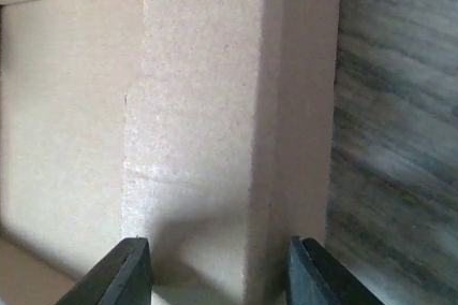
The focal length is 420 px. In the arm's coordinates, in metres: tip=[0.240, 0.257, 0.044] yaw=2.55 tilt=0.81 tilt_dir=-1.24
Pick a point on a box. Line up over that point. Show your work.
Box: at (76, 103)
Going straight down, the gripper lands at: (218, 262)
Error right in the picture ≈ -0.102 m
Error up in the picture ≈ 0.040 m
Picture right, in the arm's axes = (cos(yaw), sin(yaw)) = (cos(2.55), sin(2.55)) = (-0.830, 0.558)
Picture up, in the arm's axes = (-sin(yaw), cos(yaw)) = (-0.558, -0.830)
Move = error right × picture right + error up × picture up = -0.102 × (-0.830, 0.558) + 0.040 × (-0.558, -0.830) = (0.062, -0.090) m
Goal = tip + move = (0.240, 0.257) + (0.062, -0.090) = (0.302, 0.167) m
Length of the move = √(0.062² + (-0.090)²) = 0.109 m
Already lined up (within 0.02 m)? 0.109 ≥ 0.02, so no
